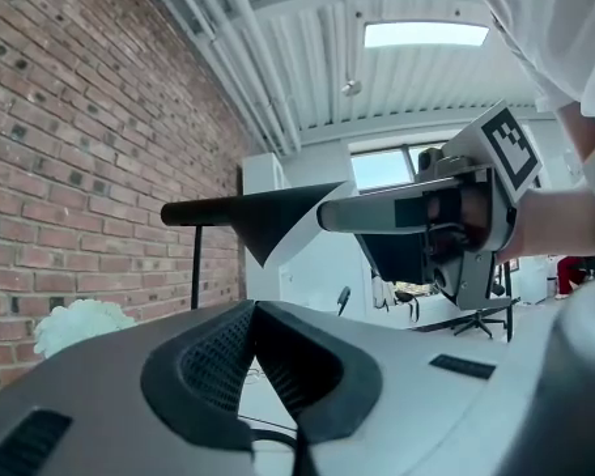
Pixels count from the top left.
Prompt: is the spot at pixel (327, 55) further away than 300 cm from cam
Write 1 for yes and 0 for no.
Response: 0

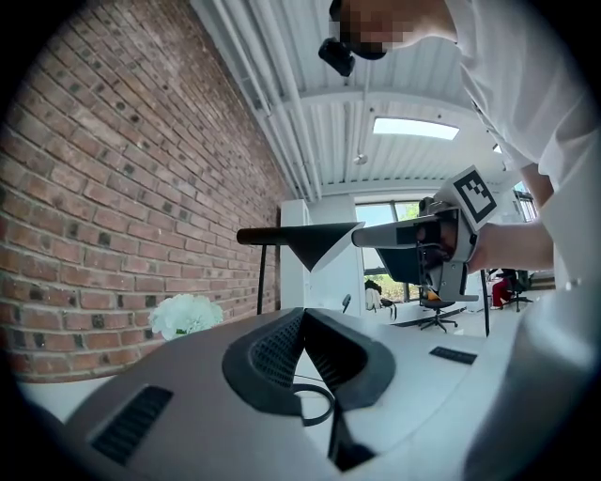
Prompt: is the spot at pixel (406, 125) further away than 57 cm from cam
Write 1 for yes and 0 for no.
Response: 1

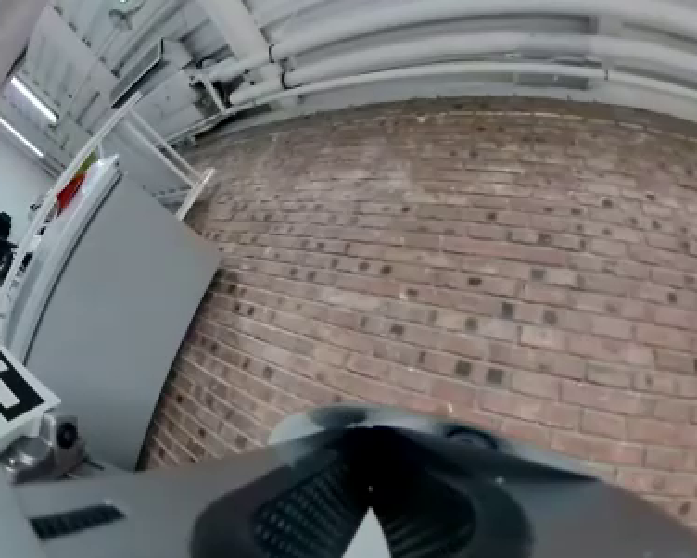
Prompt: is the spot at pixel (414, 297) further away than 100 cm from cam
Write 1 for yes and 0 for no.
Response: 0

